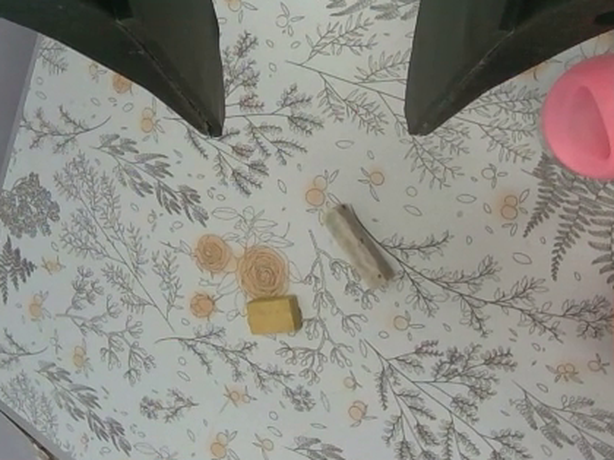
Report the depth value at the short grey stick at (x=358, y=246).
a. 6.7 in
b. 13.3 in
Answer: b.
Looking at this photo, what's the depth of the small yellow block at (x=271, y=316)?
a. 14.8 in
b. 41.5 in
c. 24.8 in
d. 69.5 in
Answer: a.
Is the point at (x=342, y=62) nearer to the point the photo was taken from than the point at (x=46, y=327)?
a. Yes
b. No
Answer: a.
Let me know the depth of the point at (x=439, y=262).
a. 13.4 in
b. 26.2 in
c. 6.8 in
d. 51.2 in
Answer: a.
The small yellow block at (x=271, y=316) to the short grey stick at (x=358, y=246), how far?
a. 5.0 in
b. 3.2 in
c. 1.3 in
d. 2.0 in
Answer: b.
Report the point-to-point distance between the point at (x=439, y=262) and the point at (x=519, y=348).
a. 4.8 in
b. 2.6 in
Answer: b.
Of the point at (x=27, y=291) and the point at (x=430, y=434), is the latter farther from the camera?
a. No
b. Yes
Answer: a.
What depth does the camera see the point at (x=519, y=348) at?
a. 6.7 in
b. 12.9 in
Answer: b.
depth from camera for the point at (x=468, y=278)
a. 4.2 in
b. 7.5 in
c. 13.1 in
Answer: c.
